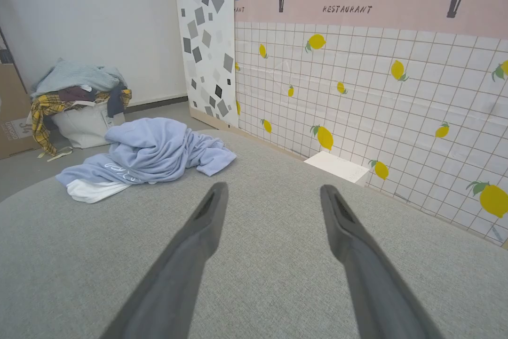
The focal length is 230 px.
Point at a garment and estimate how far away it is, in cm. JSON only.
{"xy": [155, 149], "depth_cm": 36.9}
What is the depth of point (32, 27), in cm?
119.9
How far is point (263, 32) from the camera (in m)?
1.011
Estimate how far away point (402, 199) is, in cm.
85.4
